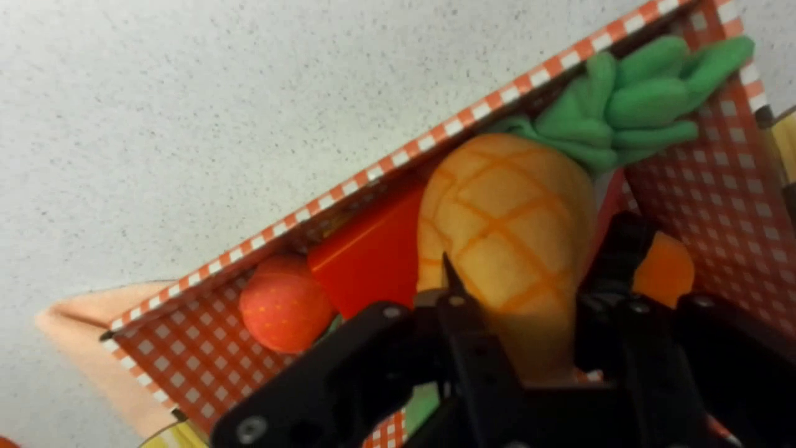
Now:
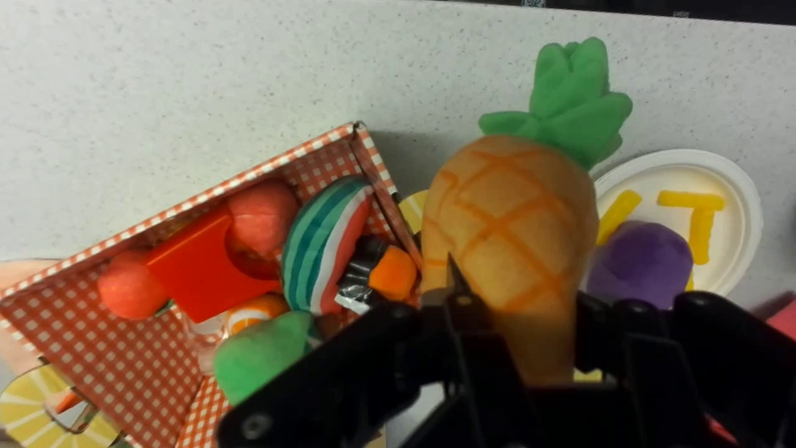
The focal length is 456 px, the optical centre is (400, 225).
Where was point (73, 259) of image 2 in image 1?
[225, 258]
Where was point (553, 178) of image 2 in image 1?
moved
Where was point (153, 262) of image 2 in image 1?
[322, 265]
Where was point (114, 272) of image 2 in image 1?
[260, 286]
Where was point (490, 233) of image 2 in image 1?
moved
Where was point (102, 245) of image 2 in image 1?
[270, 230]
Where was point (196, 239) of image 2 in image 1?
[379, 224]
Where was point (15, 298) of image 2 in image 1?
[141, 324]
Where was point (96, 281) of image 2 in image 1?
[236, 301]
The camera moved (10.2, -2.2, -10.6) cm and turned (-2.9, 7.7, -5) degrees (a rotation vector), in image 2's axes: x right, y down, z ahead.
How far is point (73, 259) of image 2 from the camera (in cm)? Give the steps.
In image 1: (225, 258)
Lens distortion: small
Without the rotation = (225, 258) rotated by (2.9, -7.7, 5) degrees = (149, 217)
Parallax in x = 149 - 73 = 76 px
Pixels from centre = 149 - 400 = -251 px
Depth = (focal length · move right - pixels from centre · move ahead) / parallax = (456 · 10.2 - (-251) · (-10.6)) / 76 = (4651.2 - 2660.6) / 76 = 1990.6 / 76 = 26.2 cm
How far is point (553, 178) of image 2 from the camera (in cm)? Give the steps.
In image 1: it moved, so can't triangulate
Estimated depth ≈ 14.1 cm
